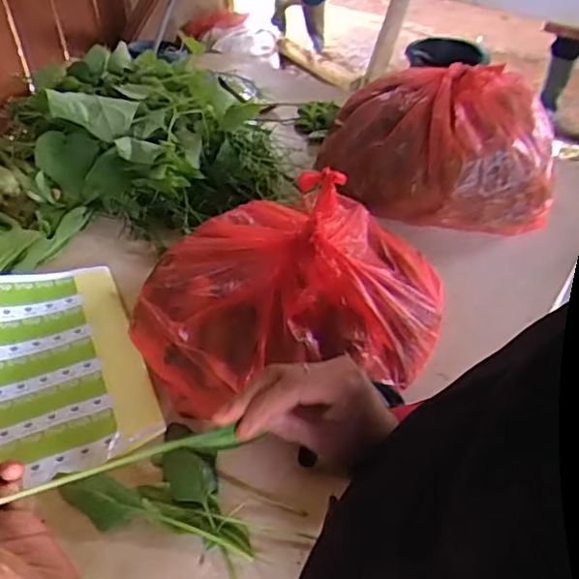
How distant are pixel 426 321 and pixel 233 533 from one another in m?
0.339

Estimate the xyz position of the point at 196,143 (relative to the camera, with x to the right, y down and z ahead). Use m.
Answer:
(-0.159, -0.248, 1.022)

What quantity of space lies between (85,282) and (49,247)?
103 mm

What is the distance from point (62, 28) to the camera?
2588 millimetres

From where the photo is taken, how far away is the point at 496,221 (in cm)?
94.8

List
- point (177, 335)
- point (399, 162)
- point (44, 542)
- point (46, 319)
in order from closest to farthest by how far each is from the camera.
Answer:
point (44, 542), point (177, 335), point (46, 319), point (399, 162)

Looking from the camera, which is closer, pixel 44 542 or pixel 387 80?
pixel 44 542

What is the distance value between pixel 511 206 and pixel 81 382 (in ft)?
2.229

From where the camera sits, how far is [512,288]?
34.38 inches

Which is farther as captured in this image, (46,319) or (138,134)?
(138,134)

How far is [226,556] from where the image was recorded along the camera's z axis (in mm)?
601

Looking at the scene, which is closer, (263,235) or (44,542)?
(44,542)

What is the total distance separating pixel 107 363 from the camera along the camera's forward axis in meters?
0.772

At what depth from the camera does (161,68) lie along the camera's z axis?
3.570ft

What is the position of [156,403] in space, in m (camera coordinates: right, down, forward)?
(-0.163, 0.139, 0.732)

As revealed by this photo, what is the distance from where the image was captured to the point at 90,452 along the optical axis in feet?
2.256

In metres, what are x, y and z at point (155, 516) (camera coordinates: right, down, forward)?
(-0.139, 0.236, 0.623)

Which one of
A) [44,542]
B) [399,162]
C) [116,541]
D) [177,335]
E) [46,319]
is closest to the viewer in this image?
[44,542]

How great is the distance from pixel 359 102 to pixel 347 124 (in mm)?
48

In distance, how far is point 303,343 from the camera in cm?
69.7

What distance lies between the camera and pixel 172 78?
1.075 meters

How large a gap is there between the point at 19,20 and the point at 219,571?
2572mm

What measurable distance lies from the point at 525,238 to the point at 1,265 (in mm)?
812
